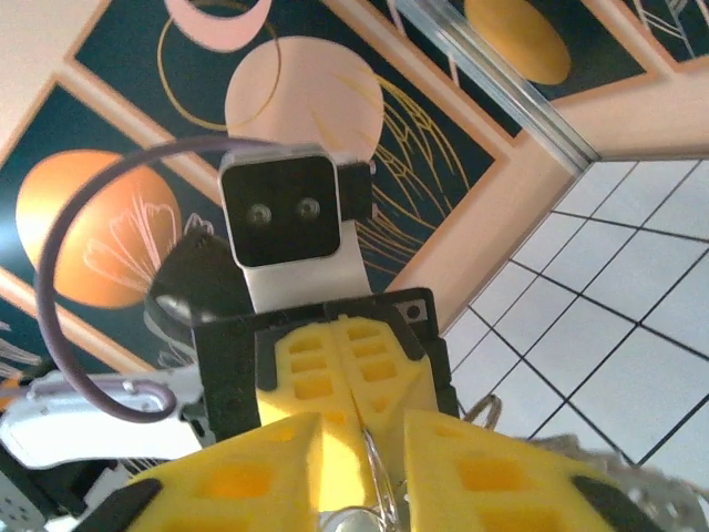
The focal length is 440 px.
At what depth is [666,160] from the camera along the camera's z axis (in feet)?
1.774

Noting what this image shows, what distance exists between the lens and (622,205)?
0.554 metres

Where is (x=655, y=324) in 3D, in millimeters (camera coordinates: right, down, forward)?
(278, 49, 400)

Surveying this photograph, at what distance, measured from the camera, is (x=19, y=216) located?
0.701 metres

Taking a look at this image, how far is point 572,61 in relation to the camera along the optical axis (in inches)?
21.67

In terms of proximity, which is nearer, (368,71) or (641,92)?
(641,92)

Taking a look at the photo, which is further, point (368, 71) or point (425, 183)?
point (425, 183)

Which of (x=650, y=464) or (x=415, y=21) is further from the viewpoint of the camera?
(x=415, y=21)

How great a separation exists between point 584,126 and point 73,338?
35.93 inches

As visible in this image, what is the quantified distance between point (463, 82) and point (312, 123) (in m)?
0.251

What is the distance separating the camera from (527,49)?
0.599 m

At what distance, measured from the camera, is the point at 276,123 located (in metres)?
0.699

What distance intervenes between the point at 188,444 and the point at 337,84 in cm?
58.0

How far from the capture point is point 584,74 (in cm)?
55.6

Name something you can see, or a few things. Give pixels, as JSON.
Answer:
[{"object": "keyring", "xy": [380, 476]}]

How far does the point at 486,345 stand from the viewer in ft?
1.992

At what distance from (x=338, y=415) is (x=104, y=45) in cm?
75.9

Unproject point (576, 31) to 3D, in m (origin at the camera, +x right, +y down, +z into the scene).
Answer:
(0.256, -0.274, 0.498)
